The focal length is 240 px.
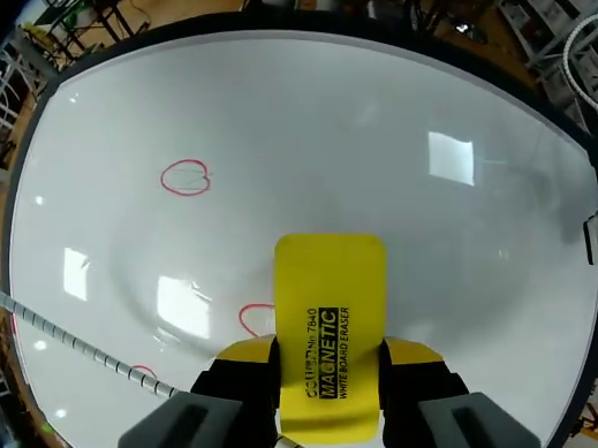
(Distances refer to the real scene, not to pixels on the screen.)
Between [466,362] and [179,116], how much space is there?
29.2 centimetres

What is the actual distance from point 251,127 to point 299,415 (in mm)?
171

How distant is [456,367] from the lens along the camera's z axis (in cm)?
12.8

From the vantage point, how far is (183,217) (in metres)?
0.151

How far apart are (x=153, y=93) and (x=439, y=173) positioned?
0.819 feet

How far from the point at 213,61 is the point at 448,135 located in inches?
8.18

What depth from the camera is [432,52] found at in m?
0.168

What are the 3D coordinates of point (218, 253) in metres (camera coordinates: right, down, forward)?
(-0.051, 0.018, 0.147)

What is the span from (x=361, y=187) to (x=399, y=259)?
5.2 centimetres

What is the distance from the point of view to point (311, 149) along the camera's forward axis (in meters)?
0.154

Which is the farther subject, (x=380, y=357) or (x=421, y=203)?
(x=421, y=203)

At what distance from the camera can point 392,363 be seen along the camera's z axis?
0.236 ft

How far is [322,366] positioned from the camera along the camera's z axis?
8.5cm

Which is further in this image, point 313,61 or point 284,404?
point 313,61

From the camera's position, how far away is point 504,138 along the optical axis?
15.2cm

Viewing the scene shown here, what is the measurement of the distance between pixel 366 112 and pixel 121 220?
0.202 meters

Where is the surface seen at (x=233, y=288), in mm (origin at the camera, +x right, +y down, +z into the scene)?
(-41, 39, 143)

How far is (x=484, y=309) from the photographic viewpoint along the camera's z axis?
0.133m

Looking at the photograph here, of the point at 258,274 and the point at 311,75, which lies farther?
the point at 311,75

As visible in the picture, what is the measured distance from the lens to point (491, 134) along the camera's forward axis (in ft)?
0.502

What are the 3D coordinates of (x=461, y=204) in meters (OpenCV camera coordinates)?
(0.115, -0.015, 0.145)
